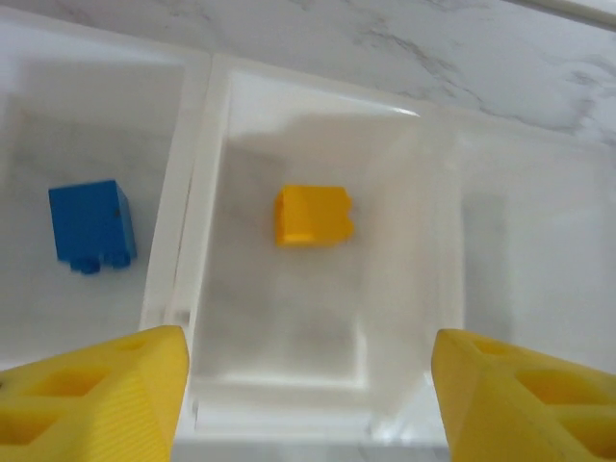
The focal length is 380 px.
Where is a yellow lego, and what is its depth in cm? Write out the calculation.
Position in the image: (311, 214)
Opposite edges: (313, 186), (313, 244)
Apparent size = 244 - 186 = 58 px
Real size ≈ 3.5 cm
Distance = focal length * real size / apparent size = 380 * 3.5 / 58 = 22.9 cm
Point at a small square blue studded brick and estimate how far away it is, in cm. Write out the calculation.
Position in the image: (90, 214)
Opposite edges: (85, 184), (99, 269)
Apparent size = sqrt((99 - 85)^2 + (269 - 184)^2) = 86 px
Real size ≈ 4.7 cm
Distance = focal length * real size / apparent size = 380 * 4.7 / 86 = 20.8 cm
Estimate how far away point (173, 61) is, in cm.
17.4
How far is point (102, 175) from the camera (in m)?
0.228
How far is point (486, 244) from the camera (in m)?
0.281
